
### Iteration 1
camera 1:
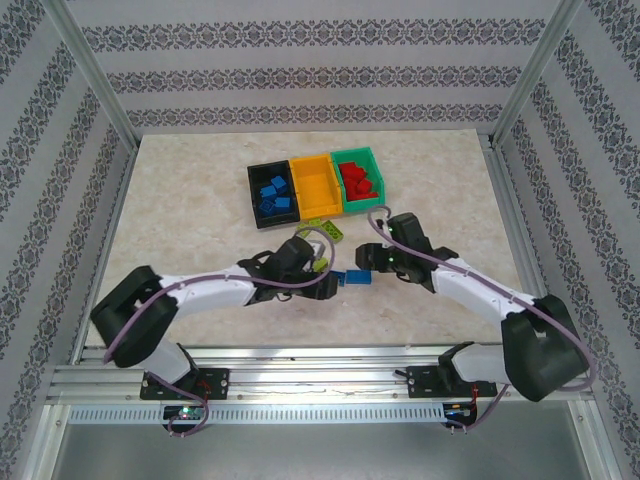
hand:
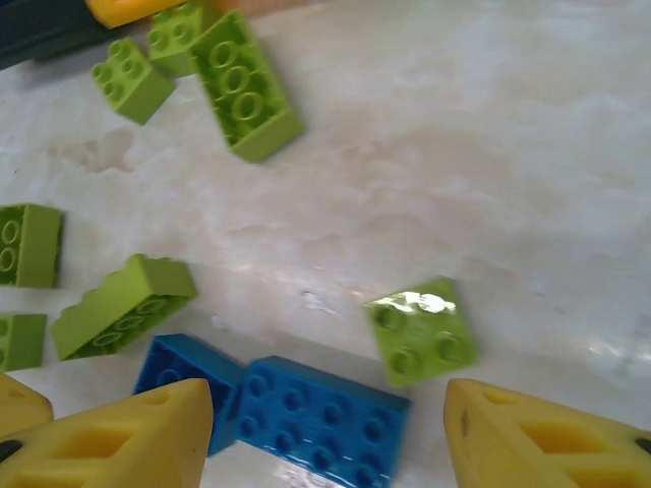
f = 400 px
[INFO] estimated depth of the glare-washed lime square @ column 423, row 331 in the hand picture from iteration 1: 138mm
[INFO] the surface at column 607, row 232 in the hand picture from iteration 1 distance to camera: 138mm

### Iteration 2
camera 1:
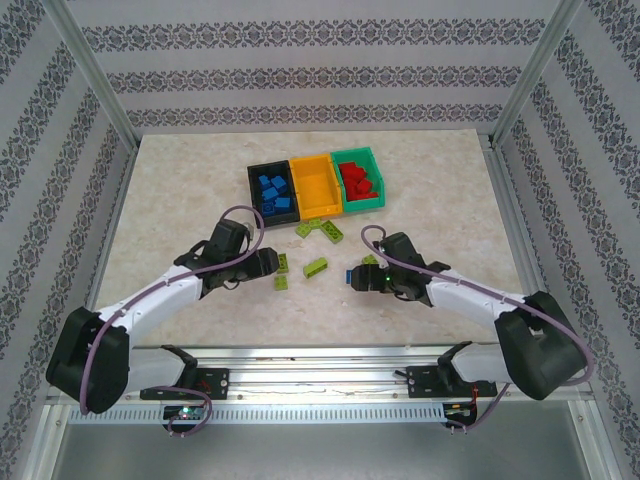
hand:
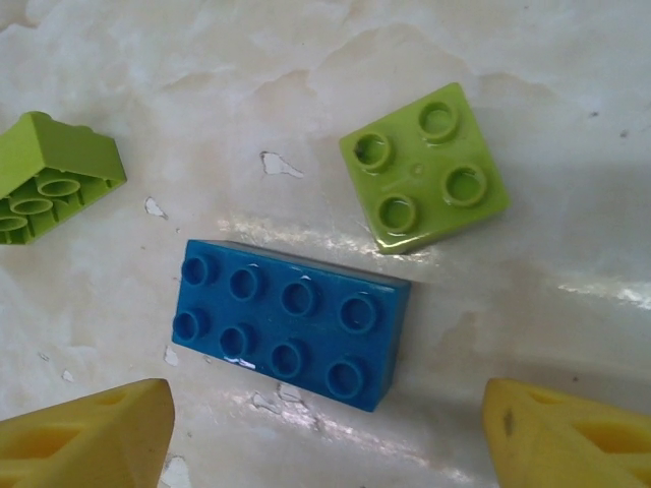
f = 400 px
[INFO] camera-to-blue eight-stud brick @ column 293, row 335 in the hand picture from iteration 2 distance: 104mm
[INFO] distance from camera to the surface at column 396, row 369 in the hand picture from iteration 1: 139mm
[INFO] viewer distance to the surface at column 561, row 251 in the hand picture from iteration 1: 143mm
